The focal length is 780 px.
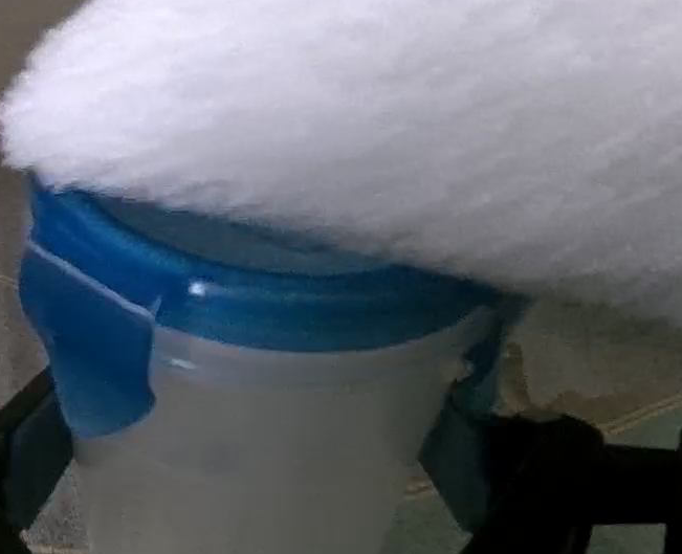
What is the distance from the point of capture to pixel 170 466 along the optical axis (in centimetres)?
10.9

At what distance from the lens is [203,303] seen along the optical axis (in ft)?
0.30

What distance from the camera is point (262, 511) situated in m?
0.12

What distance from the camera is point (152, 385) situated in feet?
0.33

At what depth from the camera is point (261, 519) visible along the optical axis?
4.56 inches

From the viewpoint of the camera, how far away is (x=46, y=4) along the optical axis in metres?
0.45

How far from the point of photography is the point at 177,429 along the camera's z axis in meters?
0.10

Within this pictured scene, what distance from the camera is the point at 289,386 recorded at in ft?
0.33
